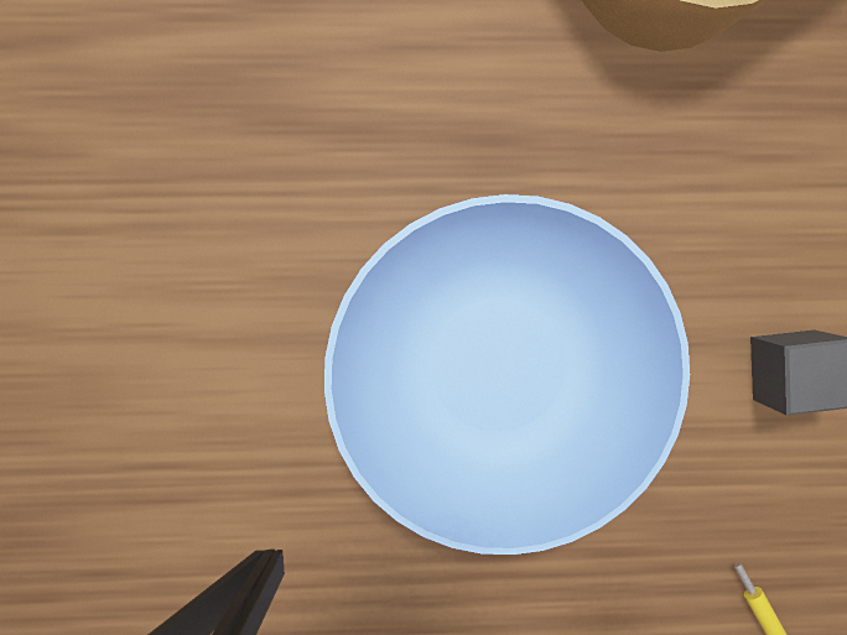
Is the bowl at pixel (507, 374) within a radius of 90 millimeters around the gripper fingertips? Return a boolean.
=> false
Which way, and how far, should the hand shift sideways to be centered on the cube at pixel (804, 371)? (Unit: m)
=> right 0.135 meters
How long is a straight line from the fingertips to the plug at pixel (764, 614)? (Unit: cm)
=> 27.6 centimeters
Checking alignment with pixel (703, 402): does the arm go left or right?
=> right
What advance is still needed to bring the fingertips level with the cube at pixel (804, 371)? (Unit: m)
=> 0.175 meters
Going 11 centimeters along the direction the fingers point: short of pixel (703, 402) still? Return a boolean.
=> true
